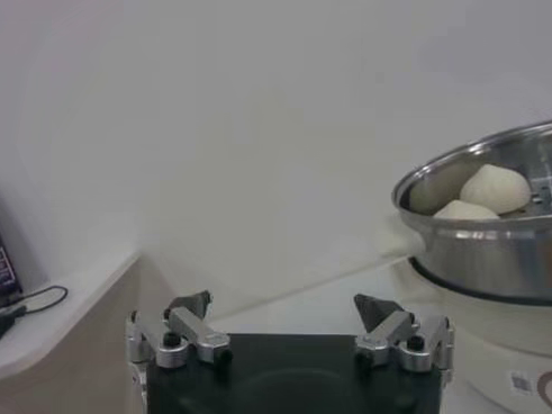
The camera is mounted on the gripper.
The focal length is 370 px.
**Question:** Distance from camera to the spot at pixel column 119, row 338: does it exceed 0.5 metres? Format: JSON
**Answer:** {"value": true}

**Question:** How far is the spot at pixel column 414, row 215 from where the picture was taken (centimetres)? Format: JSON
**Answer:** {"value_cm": 35.8}

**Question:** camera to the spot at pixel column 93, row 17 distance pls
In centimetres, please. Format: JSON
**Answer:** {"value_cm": 67.3}

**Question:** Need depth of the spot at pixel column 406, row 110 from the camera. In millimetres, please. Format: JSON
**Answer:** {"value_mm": 688}

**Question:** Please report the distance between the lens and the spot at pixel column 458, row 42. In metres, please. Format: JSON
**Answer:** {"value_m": 0.654}

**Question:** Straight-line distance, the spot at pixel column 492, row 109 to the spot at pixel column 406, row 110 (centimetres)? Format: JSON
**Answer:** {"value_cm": 15.5}

